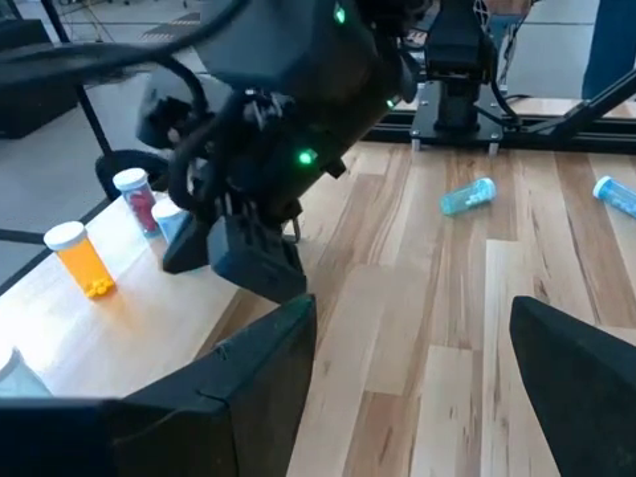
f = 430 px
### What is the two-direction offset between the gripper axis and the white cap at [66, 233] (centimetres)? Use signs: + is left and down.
(24.7, 4.7)

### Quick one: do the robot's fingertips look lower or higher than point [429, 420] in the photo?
higher

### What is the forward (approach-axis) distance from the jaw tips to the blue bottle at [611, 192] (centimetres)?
37.3

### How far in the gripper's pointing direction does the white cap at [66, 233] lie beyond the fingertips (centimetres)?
20.3

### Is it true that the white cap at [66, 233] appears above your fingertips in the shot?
yes

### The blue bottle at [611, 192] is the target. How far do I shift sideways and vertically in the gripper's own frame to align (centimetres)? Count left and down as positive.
(-24.4, 5.6)

